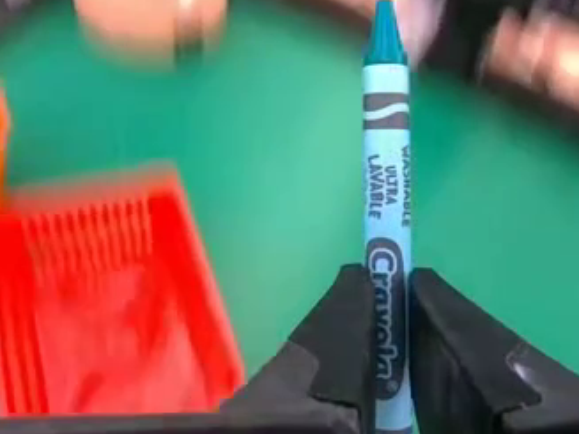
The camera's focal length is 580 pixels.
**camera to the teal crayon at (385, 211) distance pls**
The teal crayon at (385, 211) sits about 3.9 in away.

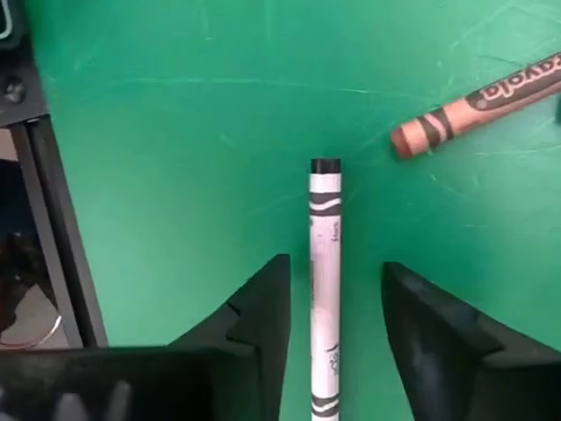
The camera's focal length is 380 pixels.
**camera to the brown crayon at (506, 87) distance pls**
The brown crayon at (506, 87) sits about 3.1 in away.

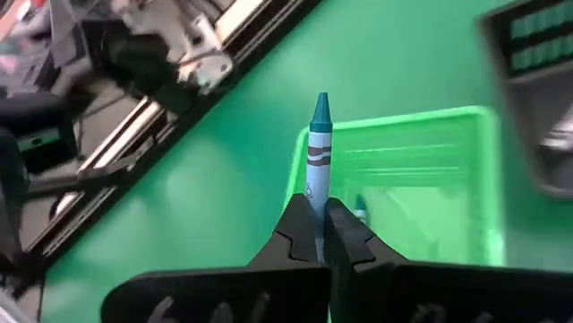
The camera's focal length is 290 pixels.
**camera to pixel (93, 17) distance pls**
Pixel (93, 17) sits about 11.0 in away.

